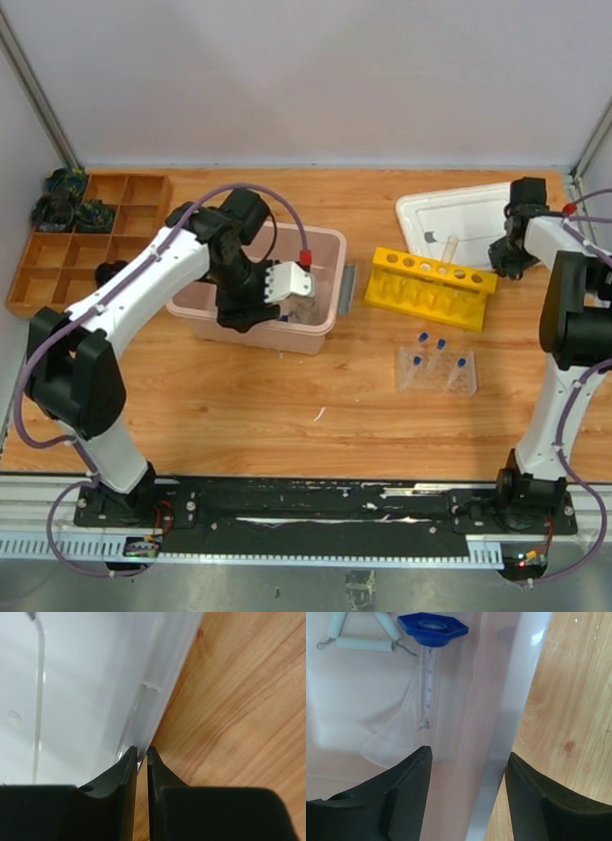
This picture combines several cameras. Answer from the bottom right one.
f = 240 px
Of the pale triangle near x=362, y=643 and point x=363, y=800, the camera is closer to point x=363, y=800.
The depth at the blue-capped graduated vial near x=428, y=670 is 24.5 centimetres.
Point x=325, y=727 has a depth from the camera of 28.7 centimetres.
The real-world distance between the pale triangle near x=362, y=643 and the blue-capped graduated vial near x=428, y=670 is approximately 6.5 centimetres.
